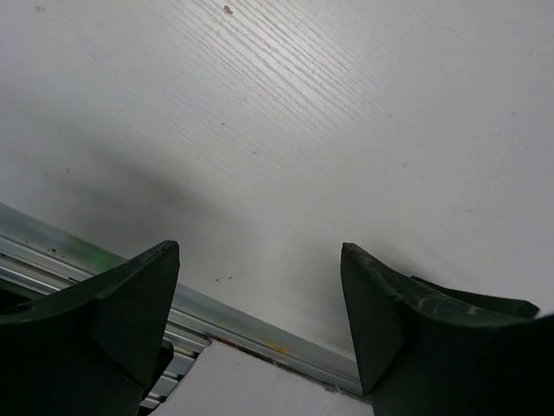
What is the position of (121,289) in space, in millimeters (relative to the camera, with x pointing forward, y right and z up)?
(94, -41, -22)

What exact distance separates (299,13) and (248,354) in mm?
310

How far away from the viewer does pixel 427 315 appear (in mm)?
70

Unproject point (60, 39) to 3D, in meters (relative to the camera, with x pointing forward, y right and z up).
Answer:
(0.222, -0.139, 0.113)

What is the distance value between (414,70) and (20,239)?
351mm

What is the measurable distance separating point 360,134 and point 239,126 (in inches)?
4.18

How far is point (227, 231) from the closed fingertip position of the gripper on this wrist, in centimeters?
14.9

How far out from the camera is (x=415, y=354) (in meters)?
0.07

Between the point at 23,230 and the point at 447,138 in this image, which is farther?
the point at 447,138

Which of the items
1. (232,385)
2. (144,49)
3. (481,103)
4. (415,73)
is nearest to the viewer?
(144,49)

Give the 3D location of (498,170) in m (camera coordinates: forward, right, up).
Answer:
(0.343, 0.232, 0.042)

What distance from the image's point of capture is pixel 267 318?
337 mm

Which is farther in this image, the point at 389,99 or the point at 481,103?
the point at 481,103

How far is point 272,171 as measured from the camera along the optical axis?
0.29 metres

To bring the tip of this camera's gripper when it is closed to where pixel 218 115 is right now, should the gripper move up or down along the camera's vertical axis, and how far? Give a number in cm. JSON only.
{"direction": "up", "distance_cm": 9.0}

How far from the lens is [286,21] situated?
9.87 inches

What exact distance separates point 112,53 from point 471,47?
291 mm

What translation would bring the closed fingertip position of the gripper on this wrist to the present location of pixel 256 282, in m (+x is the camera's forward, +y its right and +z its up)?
(0.170, -0.008, -0.050)

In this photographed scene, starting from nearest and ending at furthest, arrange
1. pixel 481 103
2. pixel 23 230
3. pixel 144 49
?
1. pixel 144 49
2. pixel 23 230
3. pixel 481 103

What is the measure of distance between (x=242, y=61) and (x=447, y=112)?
0.19 metres

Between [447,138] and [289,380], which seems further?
[289,380]

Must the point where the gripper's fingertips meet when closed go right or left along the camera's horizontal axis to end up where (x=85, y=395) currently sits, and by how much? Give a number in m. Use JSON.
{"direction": "left", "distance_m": 0.038}

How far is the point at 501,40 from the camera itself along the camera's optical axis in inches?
11.67

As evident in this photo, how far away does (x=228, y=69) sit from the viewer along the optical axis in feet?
0.83

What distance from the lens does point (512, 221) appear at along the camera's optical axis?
37.1 centimetres

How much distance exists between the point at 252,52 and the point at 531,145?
0.30m

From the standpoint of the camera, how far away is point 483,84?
1.005 feet
